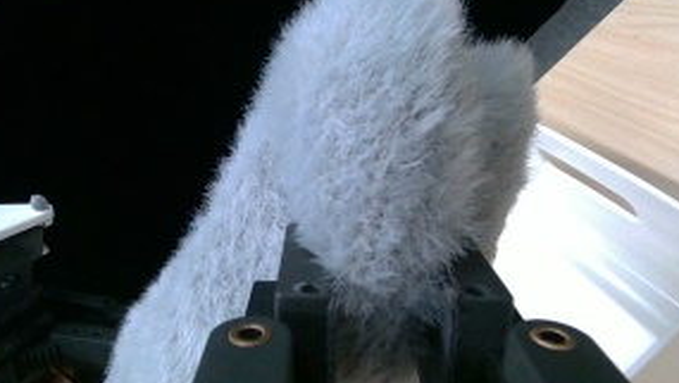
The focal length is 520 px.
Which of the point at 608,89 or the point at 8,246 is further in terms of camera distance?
the point at 608,89

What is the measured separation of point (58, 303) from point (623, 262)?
0.316 meters

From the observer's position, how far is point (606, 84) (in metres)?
0.407

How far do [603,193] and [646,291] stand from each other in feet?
0.207

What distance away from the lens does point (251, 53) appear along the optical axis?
0.915 meters

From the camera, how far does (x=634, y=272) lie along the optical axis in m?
0.306

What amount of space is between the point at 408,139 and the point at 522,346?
35 millimetres

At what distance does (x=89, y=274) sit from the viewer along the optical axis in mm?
981

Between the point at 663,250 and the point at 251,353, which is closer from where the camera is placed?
the point at 251,353

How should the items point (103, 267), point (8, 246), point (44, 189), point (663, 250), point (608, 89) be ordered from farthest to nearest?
point (103, 267)
point (44, 189)
point (608, 89)
point (663, 250)
point (8, 246)

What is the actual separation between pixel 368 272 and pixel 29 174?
95.1 centimetres

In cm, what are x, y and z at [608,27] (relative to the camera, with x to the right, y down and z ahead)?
(22.0, -13.4, 43.8)

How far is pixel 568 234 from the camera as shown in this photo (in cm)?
34.8

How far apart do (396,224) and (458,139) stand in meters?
0.017

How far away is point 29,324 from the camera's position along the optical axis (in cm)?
23.8

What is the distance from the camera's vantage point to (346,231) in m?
0.085

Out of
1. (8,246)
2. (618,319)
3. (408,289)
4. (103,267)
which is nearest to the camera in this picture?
(408,289)

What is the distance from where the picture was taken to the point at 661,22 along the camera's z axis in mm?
409

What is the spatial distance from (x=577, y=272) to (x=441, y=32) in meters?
0.290

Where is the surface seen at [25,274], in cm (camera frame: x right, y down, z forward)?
(-14.9, 3.9, 23.6)

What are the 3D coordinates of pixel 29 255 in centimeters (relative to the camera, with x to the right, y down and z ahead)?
(-14.6, 3.0, 23.5)

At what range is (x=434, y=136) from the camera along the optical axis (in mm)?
83

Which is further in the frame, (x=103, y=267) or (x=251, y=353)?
(x=103, y=267)
